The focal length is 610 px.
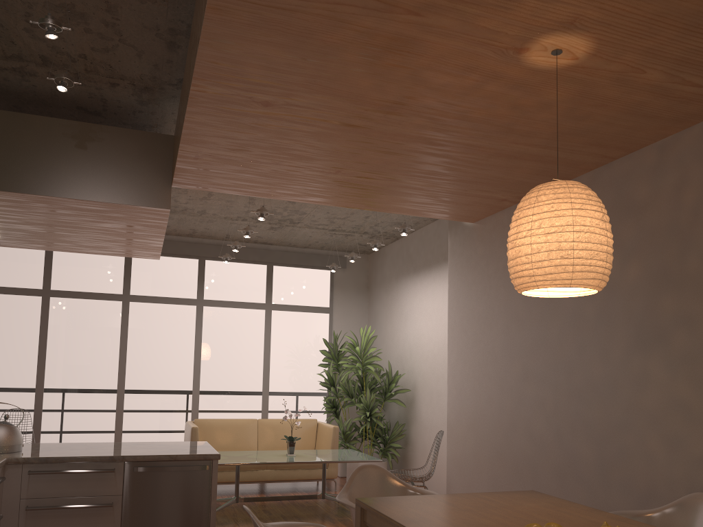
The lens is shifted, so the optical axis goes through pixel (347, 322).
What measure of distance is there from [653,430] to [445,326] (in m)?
3.93

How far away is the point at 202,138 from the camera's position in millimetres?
3601

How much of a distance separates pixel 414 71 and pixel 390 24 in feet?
1.28

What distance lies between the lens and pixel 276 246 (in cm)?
934

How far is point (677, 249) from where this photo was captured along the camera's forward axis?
10.9ft

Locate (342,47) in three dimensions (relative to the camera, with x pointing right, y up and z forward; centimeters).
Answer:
(-2, 117, 258)

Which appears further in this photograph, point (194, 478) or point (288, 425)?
point (288, 425)

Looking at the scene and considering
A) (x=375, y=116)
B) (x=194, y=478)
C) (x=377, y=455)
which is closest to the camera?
(x=375, y=116)

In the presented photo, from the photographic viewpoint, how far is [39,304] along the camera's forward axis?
8.18 metres

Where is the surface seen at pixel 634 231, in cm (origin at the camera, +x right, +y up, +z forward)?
(172, 54, 362)

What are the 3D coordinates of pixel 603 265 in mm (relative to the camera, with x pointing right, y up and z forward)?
(981, 219, 2321)

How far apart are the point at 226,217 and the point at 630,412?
5570 millimetres

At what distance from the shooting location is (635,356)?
3.56 metres

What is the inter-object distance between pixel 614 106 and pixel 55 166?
11.9ft

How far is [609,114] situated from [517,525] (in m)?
2.14

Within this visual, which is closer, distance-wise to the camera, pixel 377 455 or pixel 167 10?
pixel 167 10

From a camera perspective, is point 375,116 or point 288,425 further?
point 288,425

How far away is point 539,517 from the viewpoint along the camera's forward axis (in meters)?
2.62

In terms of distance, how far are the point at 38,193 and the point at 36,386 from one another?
15.3ft

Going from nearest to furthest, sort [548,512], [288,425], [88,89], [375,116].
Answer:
1. [548,512]
2. [375,116]
3. [88,89]
4. [288,425]

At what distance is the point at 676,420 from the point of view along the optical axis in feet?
10.7

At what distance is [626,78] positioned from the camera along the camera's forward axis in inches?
109

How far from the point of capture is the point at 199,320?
8.86 meters
